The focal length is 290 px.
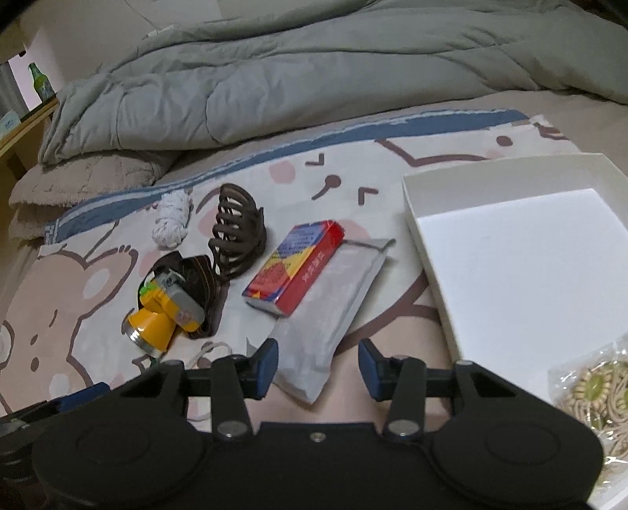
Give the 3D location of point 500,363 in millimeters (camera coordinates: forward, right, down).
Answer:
(167, 124, 63)

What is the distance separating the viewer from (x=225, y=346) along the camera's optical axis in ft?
0.770

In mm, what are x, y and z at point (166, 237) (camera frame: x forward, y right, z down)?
(330, -194, -44)

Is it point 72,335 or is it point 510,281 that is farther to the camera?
point 72,335

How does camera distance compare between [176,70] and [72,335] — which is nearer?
[72,335]

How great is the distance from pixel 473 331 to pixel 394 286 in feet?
0.248

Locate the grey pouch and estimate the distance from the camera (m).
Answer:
[334,310], 0.204 m

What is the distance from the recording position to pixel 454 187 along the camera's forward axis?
0.808ft

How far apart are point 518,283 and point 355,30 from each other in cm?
54.8

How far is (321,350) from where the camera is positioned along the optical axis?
0.187 meters

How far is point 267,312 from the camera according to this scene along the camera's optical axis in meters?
0.250

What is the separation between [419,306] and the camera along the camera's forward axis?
0.217 m

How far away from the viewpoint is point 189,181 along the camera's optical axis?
0.451 m

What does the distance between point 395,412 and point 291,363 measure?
0.134m

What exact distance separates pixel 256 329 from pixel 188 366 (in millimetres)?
71

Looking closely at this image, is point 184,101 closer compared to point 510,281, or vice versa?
point 510,281

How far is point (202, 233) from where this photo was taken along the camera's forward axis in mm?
334

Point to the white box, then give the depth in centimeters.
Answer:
(510,251), 21.8 centimeters

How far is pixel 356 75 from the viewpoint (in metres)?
0.432
